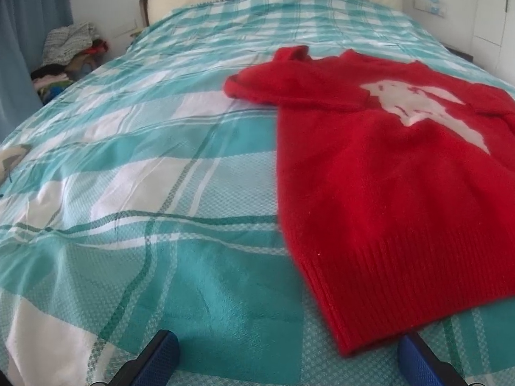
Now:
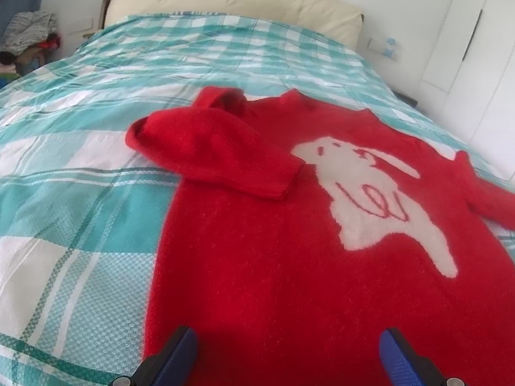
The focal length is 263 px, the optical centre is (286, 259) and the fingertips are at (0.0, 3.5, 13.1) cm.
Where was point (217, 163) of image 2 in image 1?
[308, 93]
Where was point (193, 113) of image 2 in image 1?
[277, 64]
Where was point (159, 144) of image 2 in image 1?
[257, 86]
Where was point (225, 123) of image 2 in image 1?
[305, 69]
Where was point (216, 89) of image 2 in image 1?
[288, 48]
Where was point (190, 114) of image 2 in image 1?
[276, 65]
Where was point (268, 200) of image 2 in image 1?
[350, 112]
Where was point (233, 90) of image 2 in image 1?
[304, 48]
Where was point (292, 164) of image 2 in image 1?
[360, 93]
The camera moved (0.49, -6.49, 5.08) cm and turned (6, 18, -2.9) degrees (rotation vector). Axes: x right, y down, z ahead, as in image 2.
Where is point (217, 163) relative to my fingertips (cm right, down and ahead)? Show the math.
In image 1: (308, 93)
Lens distortion: too large to triangulate
Depth ≈ 19.4 cm
Right of the camera ≈ -5.4 cm
Down from the camera ≈ -7.6 cm
Offset = (right, down, depth) − fingertips = (-5.4, -7.6, 19.4) − (0.0, 3.5, 13.1) = (-5.4, -11.1, 6.3) cm
Between the fingers? no
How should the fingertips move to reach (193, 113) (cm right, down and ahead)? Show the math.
In image 1: (277, 64)
Lens distortion: too large to triangulate
Depth ≈ 19.6 cm
Right of the camera ≈ -8.2 cm
Down from the camera ≈ -12.9 cm
Offset = (right, down, depth) − fingertips = (-8.2, -12.9, 19.6) − (0.0, 3.5, 13.1) = (-8.2, -16.4, 6.5) cm
Between the fingers? no
